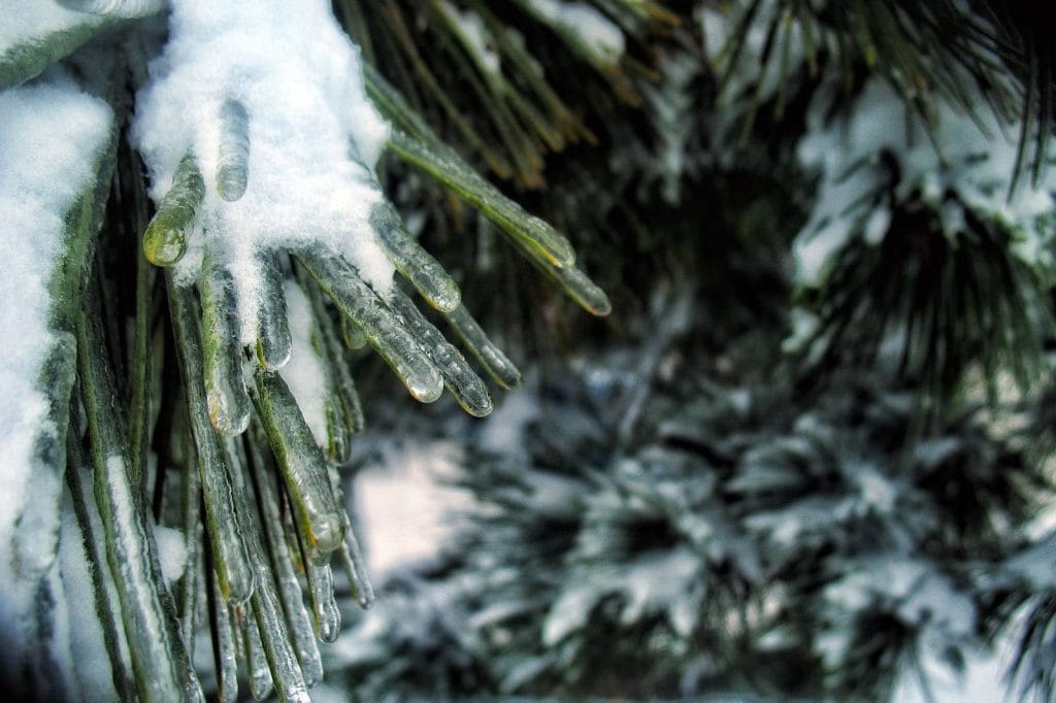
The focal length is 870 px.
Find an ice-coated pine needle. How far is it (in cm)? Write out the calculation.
Pixel: (210, 453)
Edges: (169, 275), (238, 602)
Span in pixels = √((238 - 169)² + (602 - 275)²) = 334 px
True span ≈ 6.0 cm
Distance = focal length · true span / span in pixels = 870 · 6.0 / 334 = 15.6 cm
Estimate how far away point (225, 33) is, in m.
0.187
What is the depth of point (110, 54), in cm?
19.5
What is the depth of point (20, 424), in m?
0.141
